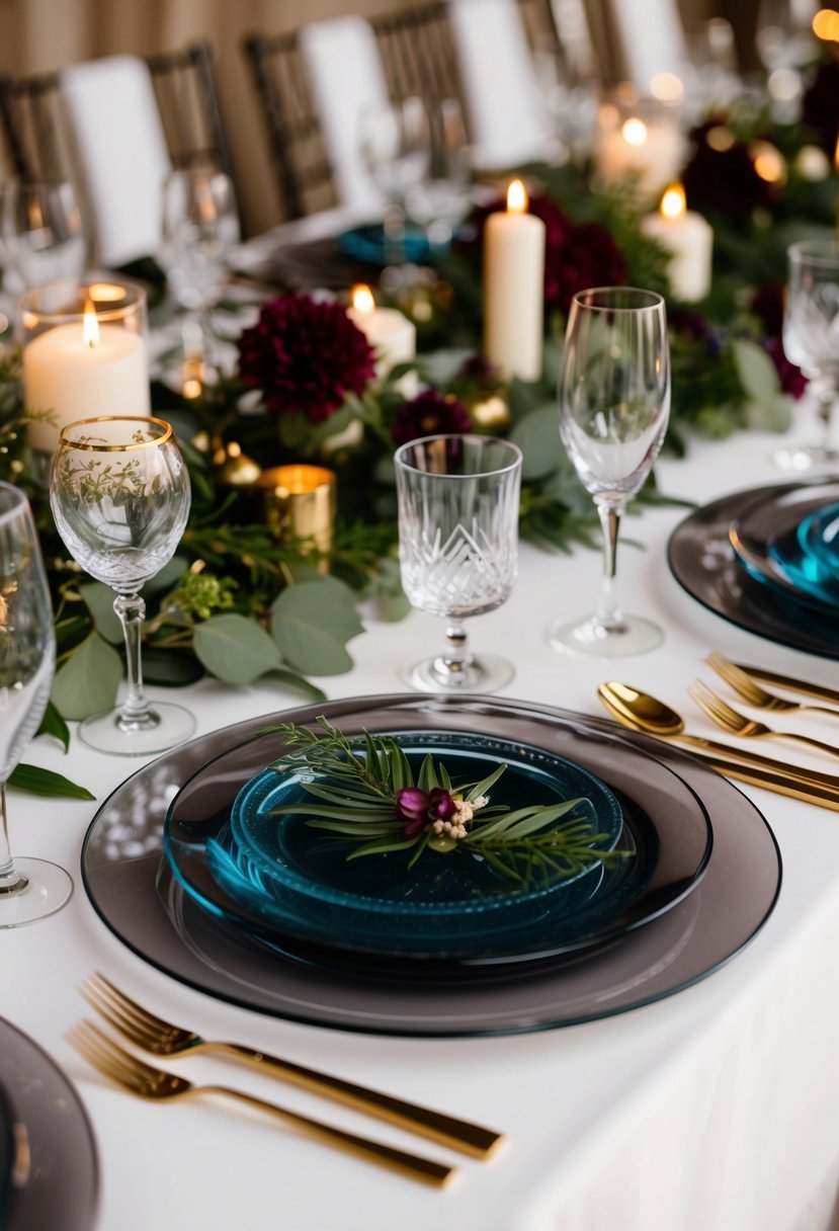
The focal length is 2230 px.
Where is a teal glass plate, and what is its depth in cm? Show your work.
Position in the image: (485, 936)
Opposite edges: (175, 874), (702, 871)
Size in the image = √((702 - 175)² + (874 - 871)²) = 527 px
True size ≈ 24.0 cm
Depth = focal length × true size / size in the image = 2230 × 24.0 / 527 = 101.6 cm
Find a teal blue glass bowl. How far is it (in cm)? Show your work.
Position in the image: (395, 890)
Opposite edges: (218, 879), (620, 835)
Size in the image = √((620 - 218)² + (879 - 835)²) = 404 px
True size ≈ 18.6 cm
Depth = focal length × true size / size in the image = 2230 × 18.6 / 404 = 102.7 cm
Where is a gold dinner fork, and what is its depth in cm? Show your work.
Position in the image: (279, 1067)
Opposite edges: (80, 990), (497, 1145)
Size in the image = √((497 - 80)² + (1145 - 990)²) = 445 px
True size ≈ 18.7 cm
Depth = focal length × true size / size in the image = 2230 × 18.7 / 445 = 93.7 cm
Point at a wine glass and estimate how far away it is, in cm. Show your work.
Position in the image: (612, 438)
Opposite edges: (605, 656), (620, 286)
Size in the image = √((620 - 605)² + (656 - 286)²) = 370 px
True size ≈ 21.9 cm
Depth = focal length × true size / size in the image = 2230 × 21.9 / 370 = 132.0 cm
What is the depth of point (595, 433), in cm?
132.0
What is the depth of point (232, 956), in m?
0.994
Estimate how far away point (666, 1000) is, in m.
0.990
